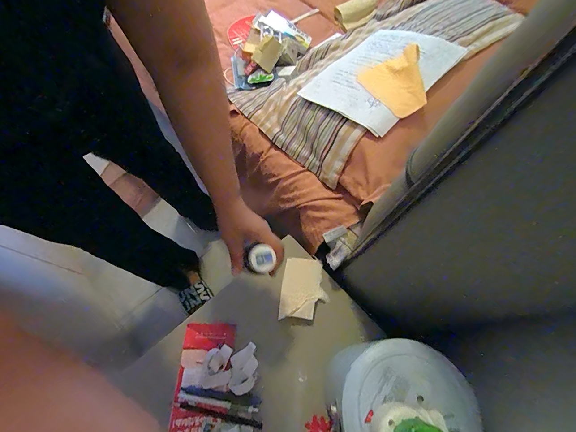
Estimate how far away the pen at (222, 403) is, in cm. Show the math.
Edges: (178, 398), (259, 405)
Physical size across the view ≈ 13.8 cm
Size in the image = √((259 - 178)² + (405 - 398)²) = 81 px
Focal length ≈ 280 px
Distance = focal length × physical size / size in the image = 280 × 13.8 / 81 = 47.7 cm
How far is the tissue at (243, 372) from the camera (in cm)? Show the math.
Edges: (250, 342), (245, 394)
Physical size across the view ≈ 9.3 cm
Size in the image = √((250 - 245)² + (394 - 342)²) = 52 px
Distance = focal length × physical size / size in the image = 280 × 9.3 / 52 = 50.1 cm
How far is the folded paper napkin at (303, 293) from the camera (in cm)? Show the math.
Edges: (302, 258), (302, 319)
Physical size across the view ≈ 12.1 cm
Size in the image = 319 - 258 = 61 px
Distance = focal length × physical size / size in the image = 280 × 12.1 / 61 = 55.5 cm
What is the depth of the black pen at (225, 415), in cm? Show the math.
Edges: (178, 404), (262, 425)
Physical size across the view ≈ 14.5 cm
Size in the image = √((262 - 178)² + (425 - 404)²) = 87 px
Distance = focal length × physical size / size in the image = 280 × 14.5 / 87 = 46.7 cm
